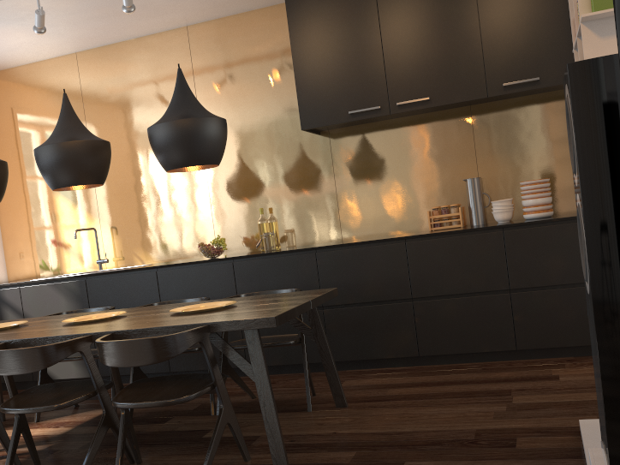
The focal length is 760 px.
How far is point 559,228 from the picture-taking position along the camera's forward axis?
4.84 meters

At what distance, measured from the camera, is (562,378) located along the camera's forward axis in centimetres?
436

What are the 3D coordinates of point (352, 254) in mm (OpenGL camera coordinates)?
(289, -154, -5220)

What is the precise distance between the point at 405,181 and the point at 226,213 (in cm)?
149

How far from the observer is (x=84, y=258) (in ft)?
21.7

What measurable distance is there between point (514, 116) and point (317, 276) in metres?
1.83

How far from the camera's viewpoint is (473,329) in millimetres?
5016

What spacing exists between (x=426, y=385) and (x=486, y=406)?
653 millimetres

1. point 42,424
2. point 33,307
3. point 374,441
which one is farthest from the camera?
point 33,307

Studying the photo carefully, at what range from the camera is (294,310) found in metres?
3.47

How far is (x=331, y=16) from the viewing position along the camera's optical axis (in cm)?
542

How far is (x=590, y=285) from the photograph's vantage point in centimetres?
175

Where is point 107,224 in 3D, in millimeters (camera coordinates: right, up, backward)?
(-1771, 68, -6545)

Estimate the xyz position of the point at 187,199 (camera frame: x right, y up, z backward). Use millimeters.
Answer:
(-1023, 272, -6318)

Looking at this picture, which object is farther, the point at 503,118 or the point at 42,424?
the point at 503,118

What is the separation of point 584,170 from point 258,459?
225 cm

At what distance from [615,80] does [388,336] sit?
3626 millimetres

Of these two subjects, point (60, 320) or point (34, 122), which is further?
point (34, 122)

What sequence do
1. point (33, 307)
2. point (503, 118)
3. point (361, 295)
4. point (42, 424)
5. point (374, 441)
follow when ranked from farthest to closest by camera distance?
1. point (33, 307)
2. point (503, 118)
3. point (361, 295)
4. point (42, 424)
5. point (374, 441)

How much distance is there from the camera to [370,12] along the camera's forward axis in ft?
17.5

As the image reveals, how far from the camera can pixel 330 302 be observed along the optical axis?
5.28 m

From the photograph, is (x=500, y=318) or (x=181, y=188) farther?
(x=181, y=188)

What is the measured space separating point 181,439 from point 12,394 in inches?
35.6
